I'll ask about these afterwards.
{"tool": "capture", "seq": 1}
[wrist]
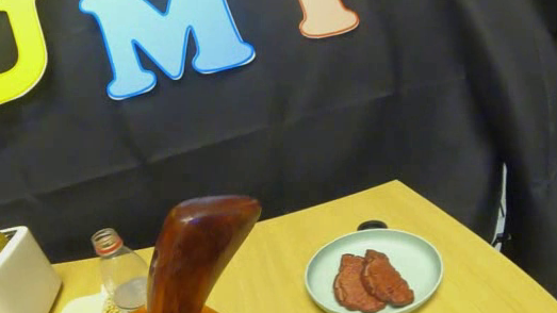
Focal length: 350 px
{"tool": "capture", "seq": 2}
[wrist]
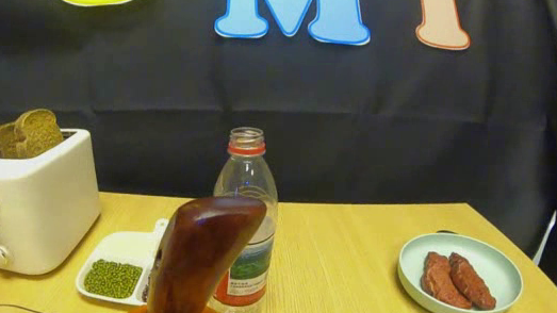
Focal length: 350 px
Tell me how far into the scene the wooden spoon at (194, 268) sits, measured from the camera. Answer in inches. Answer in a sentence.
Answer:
The distance between the camera and the wooden spoon at (194, 268) comes out to 3.6 inches.
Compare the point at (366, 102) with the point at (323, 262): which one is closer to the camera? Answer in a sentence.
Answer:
Of the two, the point at (366, 102) and the point at (323, 262), the one nearest the camera is the point at (323, 262).
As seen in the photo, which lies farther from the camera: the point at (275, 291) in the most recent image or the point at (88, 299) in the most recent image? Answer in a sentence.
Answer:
As for the point at (275, 291) in the most recent image and the point at (88, 299) in the most recent image, the farther away is the point at (275, 291) in the most recent image.
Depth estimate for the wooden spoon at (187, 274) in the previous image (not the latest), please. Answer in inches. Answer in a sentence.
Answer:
Measured from the camera, the wooden spoon at (187, 274) in the previous image (not the latest) is 3.7 inches away.
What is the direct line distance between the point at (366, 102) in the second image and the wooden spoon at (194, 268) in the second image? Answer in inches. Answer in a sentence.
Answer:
The distance from the point at (366, 102) in the second image to the wooden spoon at (194, 268) in the second image is 28.8 inches.
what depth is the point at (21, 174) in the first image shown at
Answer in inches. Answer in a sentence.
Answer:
The point at (21, 174) in the first image shown lies at roughly 26.7 inches from the camera.
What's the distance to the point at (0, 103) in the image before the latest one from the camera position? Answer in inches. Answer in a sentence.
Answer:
The camera sees the point at (0, 103) in the image before the latest one at a depth of 24.5 inches.
